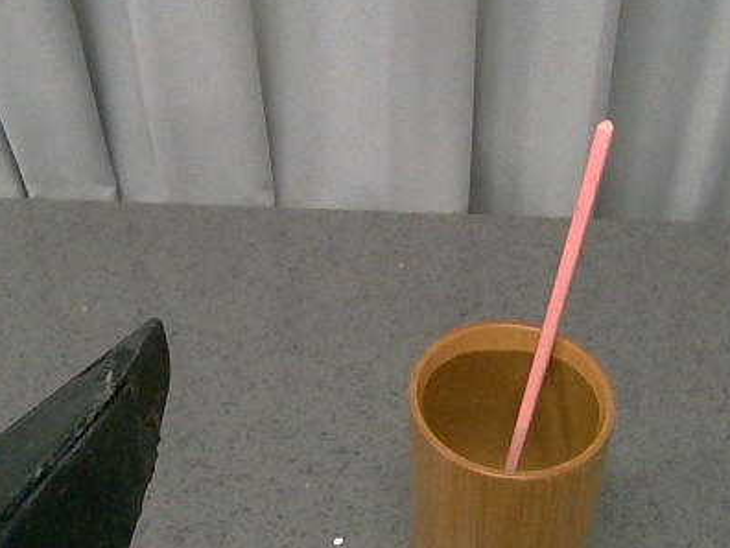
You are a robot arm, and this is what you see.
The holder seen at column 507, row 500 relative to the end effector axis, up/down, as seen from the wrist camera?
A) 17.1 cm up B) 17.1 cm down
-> B
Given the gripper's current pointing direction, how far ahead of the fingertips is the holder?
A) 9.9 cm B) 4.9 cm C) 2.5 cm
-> A
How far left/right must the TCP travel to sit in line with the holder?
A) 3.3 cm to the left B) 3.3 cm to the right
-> B
